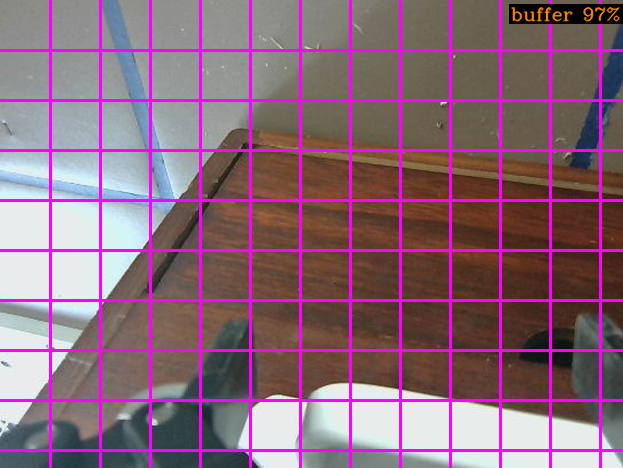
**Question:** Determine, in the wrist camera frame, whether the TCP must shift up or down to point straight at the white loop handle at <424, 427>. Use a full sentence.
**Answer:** In the wrist camera image, pointing straight at the white loop handle at <424, 427> requires the gripper to move down.

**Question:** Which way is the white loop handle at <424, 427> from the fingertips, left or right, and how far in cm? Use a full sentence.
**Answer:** I need to move sideways to line up with the white loop handle at <424, 427>, and the move is 0.4 cm to the right.

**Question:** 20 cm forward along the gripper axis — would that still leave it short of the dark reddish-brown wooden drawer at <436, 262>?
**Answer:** no

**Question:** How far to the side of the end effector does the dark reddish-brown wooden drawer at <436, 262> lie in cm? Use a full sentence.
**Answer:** The sideways correction needed to align the end effector with the dark reddish-brown wooden drawer at <436, 262> is 1.2 cm to the right.

